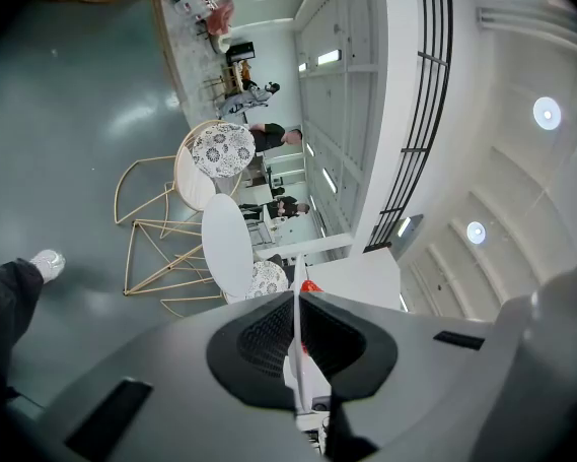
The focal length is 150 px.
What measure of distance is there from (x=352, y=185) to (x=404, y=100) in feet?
7.43

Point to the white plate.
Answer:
(295,361)

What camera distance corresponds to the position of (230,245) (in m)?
0.69

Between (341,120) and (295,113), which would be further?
(295,113)

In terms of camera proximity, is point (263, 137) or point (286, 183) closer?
point (263, 137)

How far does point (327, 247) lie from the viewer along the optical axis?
3.53 m

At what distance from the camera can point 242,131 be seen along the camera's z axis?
0.75m

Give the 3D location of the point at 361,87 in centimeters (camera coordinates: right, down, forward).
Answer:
(120.1, -235.2, 175.4)

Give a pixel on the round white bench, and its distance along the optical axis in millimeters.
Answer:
(227, 247), 657 millimeters

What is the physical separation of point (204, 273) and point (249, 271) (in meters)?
0.76

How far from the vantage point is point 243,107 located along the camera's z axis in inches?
103.86

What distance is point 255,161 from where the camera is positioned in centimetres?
393.6

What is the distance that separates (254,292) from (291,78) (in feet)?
20.68

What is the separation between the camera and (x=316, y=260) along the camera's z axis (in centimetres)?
529.2

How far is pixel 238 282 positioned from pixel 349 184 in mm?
3628

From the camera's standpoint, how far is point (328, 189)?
5.38 m

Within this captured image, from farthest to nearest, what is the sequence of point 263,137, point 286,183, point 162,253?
point 286,183 → point 263,137 → point 162,253

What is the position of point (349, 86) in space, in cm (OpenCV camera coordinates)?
(113.6, -270.1, 204.4)

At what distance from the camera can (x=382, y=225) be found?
352.7 centimetres

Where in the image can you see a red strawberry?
(311, 287)
